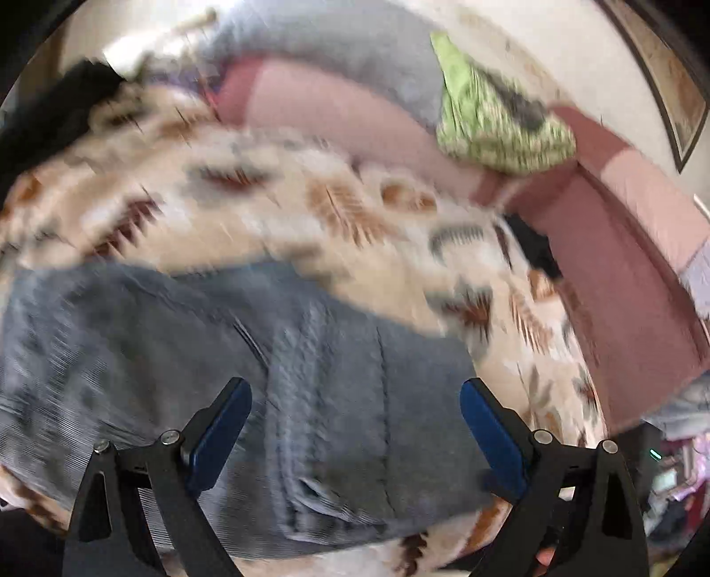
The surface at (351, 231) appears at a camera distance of 36.0 cm.
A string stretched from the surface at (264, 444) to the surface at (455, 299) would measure 30.9 cm.
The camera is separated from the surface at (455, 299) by 37.0 cm.
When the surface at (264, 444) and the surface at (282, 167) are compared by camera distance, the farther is the surface at (282, 167).
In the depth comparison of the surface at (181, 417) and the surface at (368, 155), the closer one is the surface at (181, 417).
